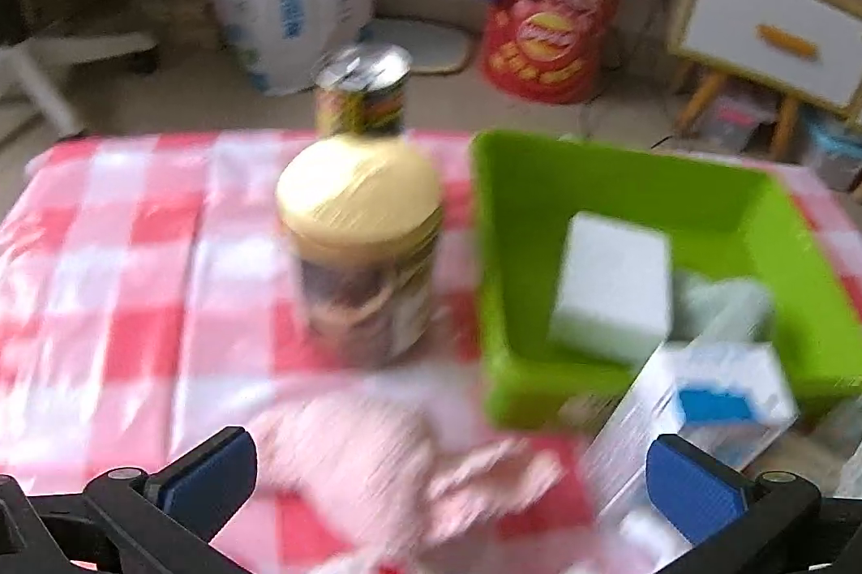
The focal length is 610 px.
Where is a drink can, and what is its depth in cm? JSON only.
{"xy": [368, 93], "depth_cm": 31.7}
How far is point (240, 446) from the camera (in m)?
0.12
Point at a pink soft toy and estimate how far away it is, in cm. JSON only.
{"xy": [392, 466], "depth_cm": 24.7}
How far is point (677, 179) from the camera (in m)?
0.43
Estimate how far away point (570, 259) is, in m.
0.37
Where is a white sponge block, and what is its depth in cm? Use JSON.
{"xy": [610, 280], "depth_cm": 36.5}
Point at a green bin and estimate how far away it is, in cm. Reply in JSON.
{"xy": [628, 190], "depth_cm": 43.9}
